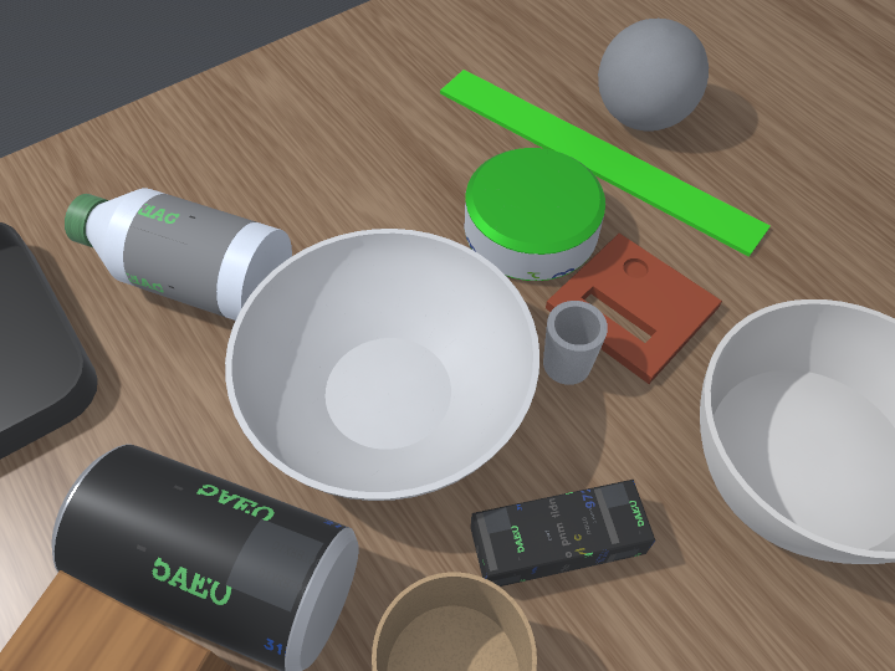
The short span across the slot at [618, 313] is 1.2 centimetres.
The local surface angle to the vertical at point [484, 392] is 50°.
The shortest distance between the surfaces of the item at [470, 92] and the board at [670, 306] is 3.9 centimetres.
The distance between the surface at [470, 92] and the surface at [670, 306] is 22.1 centimetres.
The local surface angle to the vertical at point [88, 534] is 61°.
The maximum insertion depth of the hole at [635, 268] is 0.3 centimetres.
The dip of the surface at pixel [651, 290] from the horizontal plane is 0°.
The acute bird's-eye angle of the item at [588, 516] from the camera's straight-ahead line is 77°.
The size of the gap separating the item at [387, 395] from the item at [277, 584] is 1.1 centimetres.
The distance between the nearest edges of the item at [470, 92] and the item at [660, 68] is 1.6 centimetres.
